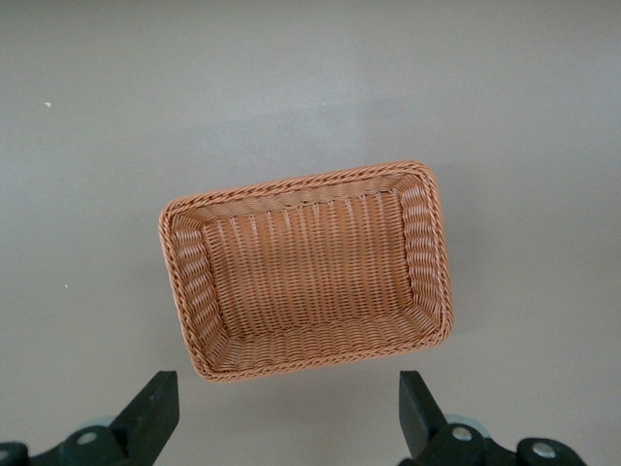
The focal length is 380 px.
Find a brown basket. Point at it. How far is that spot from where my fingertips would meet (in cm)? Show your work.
Where the fingertips would meet: pixel (289, 379), depth ~ 16.4 cm
Brown basket: pixel (315, 271), depth ~ 49.5 cm
Forward = object depth - fingertip depth = 49.5 - 16.4 = 33.1 cm
Right of the fingertips ~ 1.3 cm
Down from the fingertips ~ -1.7 cm
Straight-line distance = sqrt(forward**2 + right**2 + down**2) = sqrt(33.1**2 + 1.3**2 + (-1.7)**2) = 33.2 cm
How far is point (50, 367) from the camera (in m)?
0.52
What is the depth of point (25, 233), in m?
0.48
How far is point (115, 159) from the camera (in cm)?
46.8
